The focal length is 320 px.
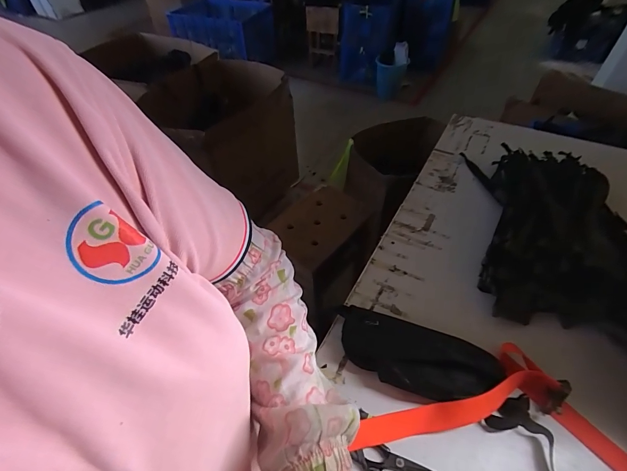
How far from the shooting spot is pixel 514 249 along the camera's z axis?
2.044ft

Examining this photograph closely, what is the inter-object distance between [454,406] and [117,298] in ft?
1.72

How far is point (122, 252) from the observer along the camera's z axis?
17.7cm

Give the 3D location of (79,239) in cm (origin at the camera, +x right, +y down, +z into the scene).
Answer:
(-12.0, 0.2, 16.6)

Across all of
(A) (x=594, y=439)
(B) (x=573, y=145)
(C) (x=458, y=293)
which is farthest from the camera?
(B) (x=573, y=145)

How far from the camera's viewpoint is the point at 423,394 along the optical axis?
21.09 inches

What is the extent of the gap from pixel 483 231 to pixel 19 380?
2.755ft

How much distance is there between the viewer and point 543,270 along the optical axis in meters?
0.61

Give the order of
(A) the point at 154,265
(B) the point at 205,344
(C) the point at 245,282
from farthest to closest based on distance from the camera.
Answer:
(C) the point at 245,282 → (B) the point at 205,344 → (A) the point at 154,265

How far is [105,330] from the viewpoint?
0.17 m

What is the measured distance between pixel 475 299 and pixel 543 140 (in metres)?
0.62

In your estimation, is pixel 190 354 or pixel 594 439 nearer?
pixel 190 354

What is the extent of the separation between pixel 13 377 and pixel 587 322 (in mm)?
807

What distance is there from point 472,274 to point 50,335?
0.73 metres

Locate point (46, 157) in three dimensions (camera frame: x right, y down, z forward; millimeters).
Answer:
(-128, -37, 156)

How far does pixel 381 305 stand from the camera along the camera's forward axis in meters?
0.68

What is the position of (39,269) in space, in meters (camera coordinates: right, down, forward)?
(-0.131, 0.016, 0.155)

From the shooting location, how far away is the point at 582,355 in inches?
23.10

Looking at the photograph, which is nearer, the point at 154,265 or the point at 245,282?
the point at 154,265

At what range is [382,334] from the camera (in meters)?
0.55

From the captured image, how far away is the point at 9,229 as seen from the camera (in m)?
0.15

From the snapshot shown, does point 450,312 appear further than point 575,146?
No

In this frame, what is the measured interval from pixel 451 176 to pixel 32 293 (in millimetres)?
975
